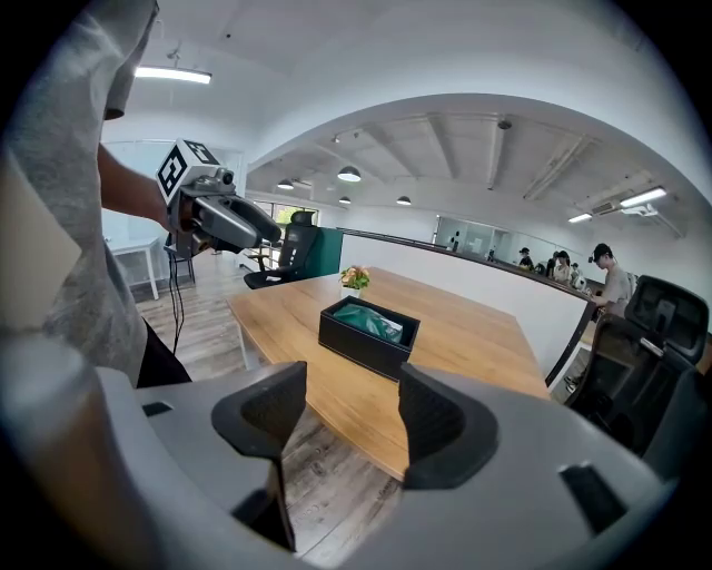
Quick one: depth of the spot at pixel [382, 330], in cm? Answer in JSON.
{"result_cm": 35.7}

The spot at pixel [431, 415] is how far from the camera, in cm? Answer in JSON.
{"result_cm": 6.5}

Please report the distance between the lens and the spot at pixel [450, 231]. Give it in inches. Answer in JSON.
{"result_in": 218.9}

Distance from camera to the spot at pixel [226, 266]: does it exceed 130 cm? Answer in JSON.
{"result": true}

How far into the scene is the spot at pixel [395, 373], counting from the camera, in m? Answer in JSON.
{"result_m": 0.313}

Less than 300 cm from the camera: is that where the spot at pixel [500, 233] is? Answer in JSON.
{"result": false}

